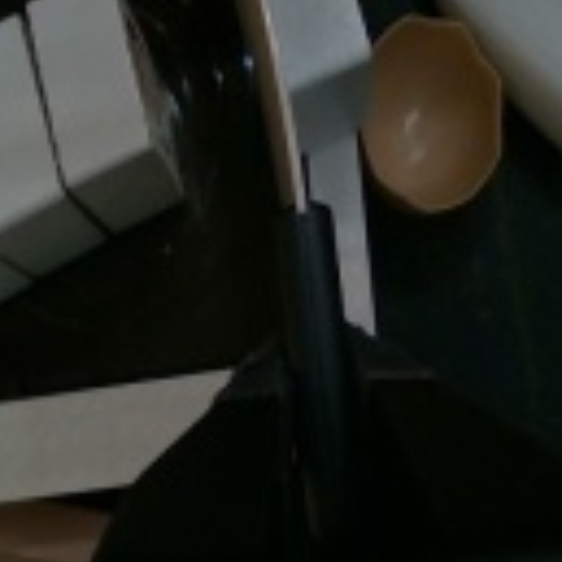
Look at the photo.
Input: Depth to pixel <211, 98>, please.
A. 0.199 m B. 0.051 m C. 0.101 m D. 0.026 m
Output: A
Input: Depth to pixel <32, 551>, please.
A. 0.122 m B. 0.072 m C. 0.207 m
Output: C
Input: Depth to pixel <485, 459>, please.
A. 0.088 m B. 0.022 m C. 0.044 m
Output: A
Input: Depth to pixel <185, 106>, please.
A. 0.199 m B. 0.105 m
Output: A
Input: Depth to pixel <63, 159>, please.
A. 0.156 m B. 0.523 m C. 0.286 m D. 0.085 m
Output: A
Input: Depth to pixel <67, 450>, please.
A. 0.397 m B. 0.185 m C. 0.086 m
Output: B
